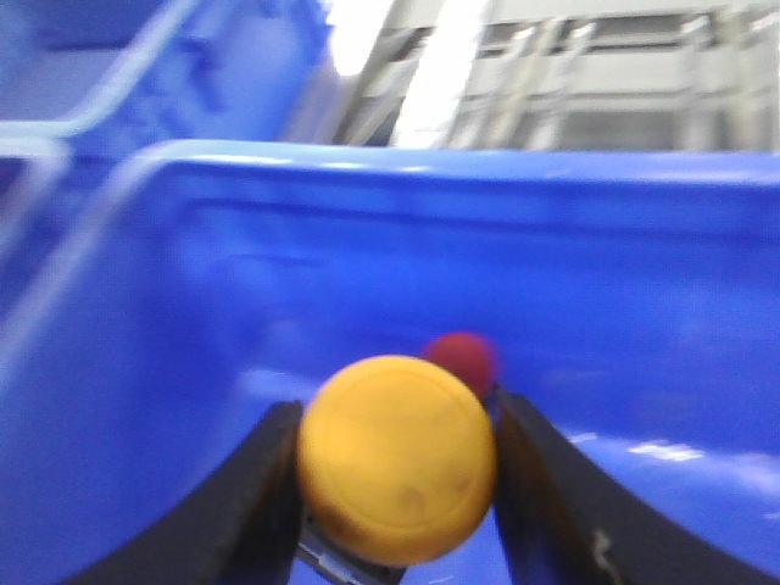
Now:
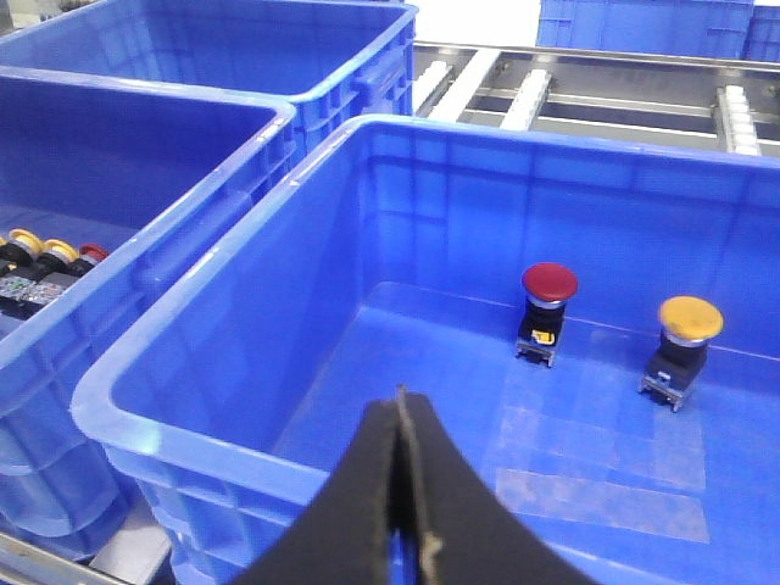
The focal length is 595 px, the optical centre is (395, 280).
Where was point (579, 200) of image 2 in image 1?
[488, 238]
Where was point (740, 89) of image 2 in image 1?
out of view
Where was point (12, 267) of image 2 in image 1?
out of view
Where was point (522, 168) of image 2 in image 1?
[393, 206]
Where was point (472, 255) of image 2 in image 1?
[372, 294]
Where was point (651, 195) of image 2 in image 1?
[592, 231]
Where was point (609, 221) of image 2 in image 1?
[540, 260]
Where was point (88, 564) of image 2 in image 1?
out of view
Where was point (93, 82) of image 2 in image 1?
out of view
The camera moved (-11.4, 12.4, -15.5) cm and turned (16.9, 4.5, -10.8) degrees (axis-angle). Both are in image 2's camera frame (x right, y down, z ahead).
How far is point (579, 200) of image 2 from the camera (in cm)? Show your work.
In image 1: (488, 238)
Lens distortion: small
Corrected for the turn = (488, 238) rotated by (-16.9, -4.5, 10.8) degrees = (432, 429)
Shift in y = 429 - 200 = 229 px
Pixels from centre = 429 - 280 = 149 px
Depth = (focal length * move down - pixels from centre * move ahead) / shift = (595 * 12.4 - 149 * (-15.5)) / 229 = (7378 - (-2309.5)) / 229 = 9687.5 / 229 = 42.3 cm
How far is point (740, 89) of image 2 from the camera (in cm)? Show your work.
In image 1: out of view, so can't triangulate
Estimated depth ≈ 85.6 cm
